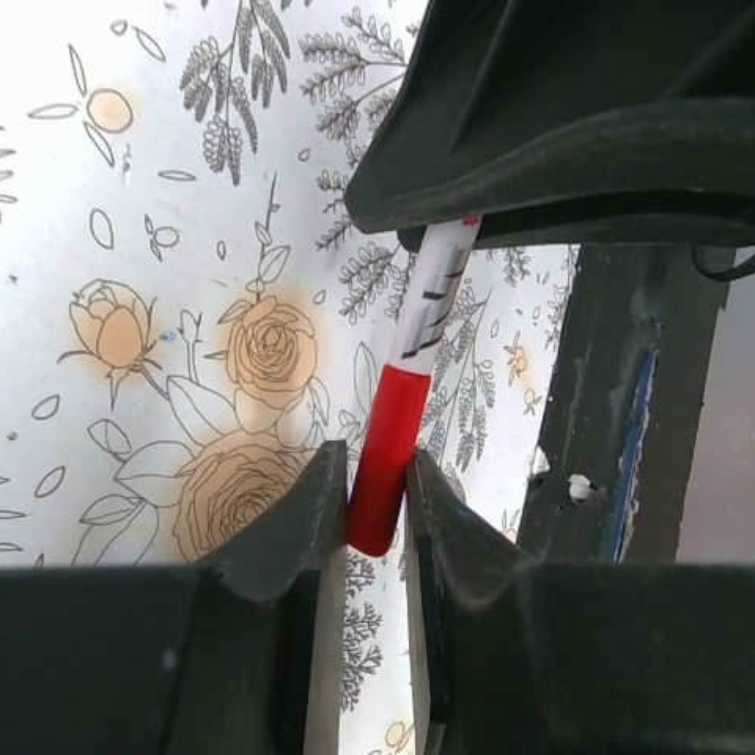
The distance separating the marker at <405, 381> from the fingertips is 1.1 inches.
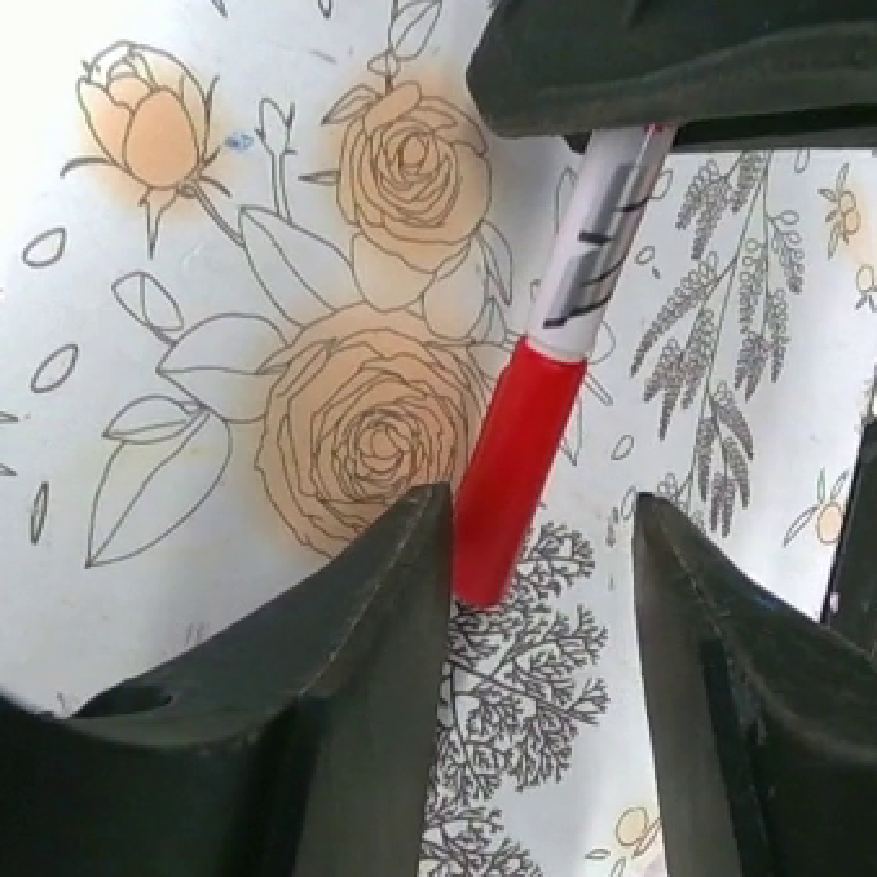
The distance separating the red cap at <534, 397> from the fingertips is 0.7 inches.
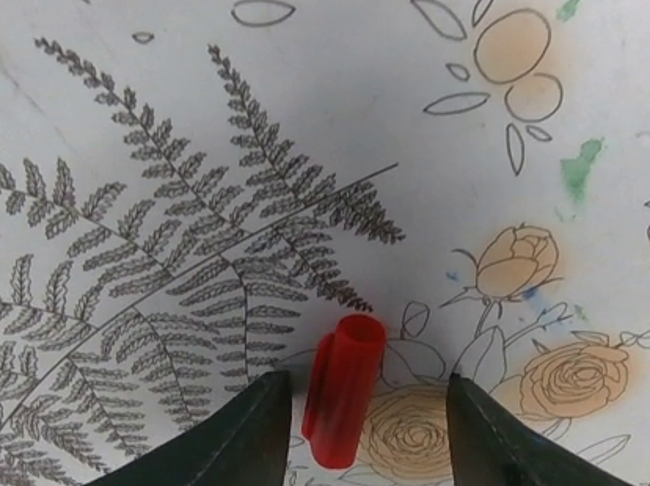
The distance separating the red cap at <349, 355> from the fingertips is 0.8 inches.
